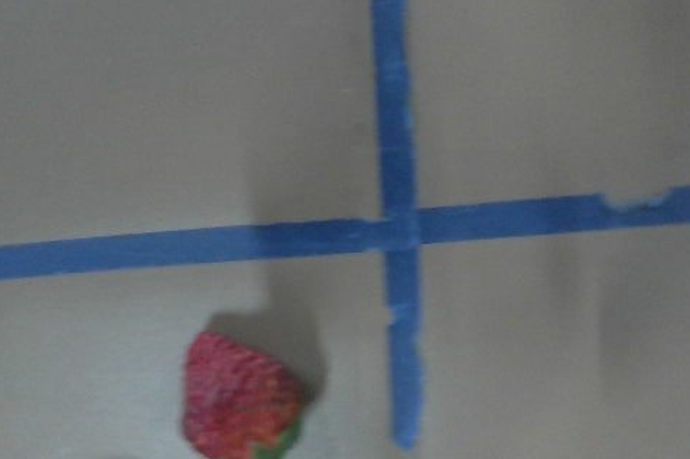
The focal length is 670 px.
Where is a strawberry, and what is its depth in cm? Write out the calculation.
Location: (244, 399)
Endpoints: (185, 404), (302, 408)
Size in the image = √((302 − 185)² + (408 − 404)²) = 117 px
Physical size ≈ 3.2 cm
Distance = focal length × physical size ÷ size in the image = 670 × 3.2 ÷ 117 = 18.3 cm
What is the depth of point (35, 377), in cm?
20.0
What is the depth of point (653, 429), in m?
0.19
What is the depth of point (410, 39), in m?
0.18
